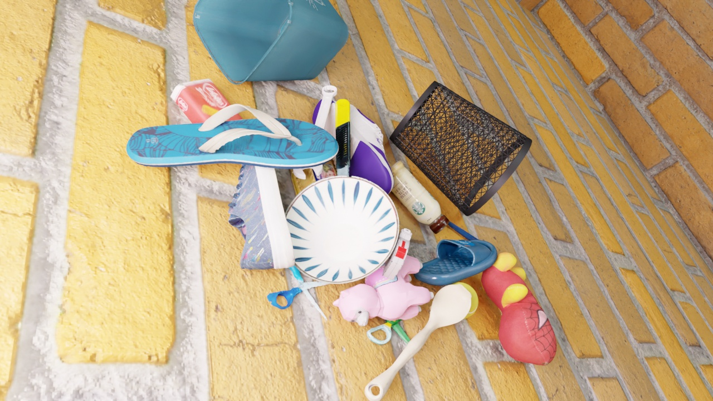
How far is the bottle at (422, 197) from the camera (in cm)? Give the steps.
Edges: (391, 166), (445, 226)
Real size across the line of sight ≈ 16.4 cm
Size in pixels = sqrt((445 - 391)^2 + (226 - 166)^2) = 81 px
Focal length ≈ 510 px
Distance = focal length * real size / size in pixels = 510 * 16.4 / 81 = 103.3 cm
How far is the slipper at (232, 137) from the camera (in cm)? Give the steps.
Edges: (128, 141), (337, 143)
Real size across the line of sight ≈ 29.8 cm
Size in pixels = sqrt((337 - 128)^2 + (143 - 141)^2) = 209 px
Distance = focal length * real size / size in pixels = 510 * 29.8 / 209 = 72.7 cm
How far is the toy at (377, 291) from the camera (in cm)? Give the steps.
Edges: (333, 303), (422, 265)
Real size across the line of sight ≈ 15.1 cm
Size in pixels = sqrt((422 - 333)^2 + (303 - 265)^2) = 97 px
Distance = focal length * real size / size in pixels = 510 * 15.1 / 97 = 79.4 cm
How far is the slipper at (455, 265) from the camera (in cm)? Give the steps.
Edges: (423, 263), (493, 263)
Real size across the line of sight ≈ 13.2 cm
Size in pixels = 493 - 423 = 70 px
Distance = focal length * real size / size in pixels = 510 * 13.2 / 70 = 96.2 cm
